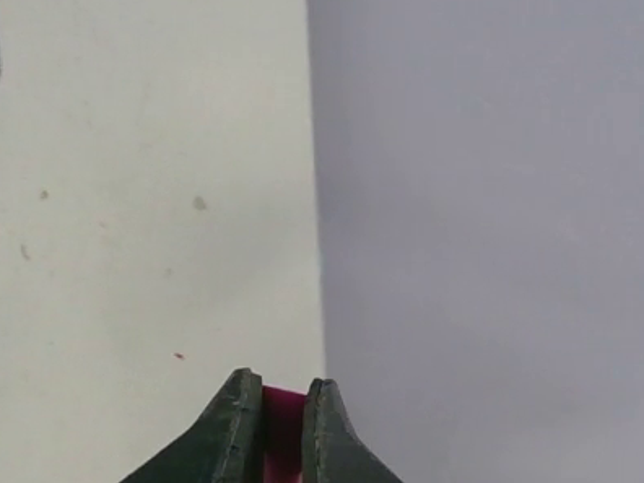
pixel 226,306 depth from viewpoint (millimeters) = 481
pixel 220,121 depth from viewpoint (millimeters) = 473
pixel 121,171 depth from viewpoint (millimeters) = 379
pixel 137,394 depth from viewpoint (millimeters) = 393
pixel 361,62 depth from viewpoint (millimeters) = 631
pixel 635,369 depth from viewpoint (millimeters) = 580
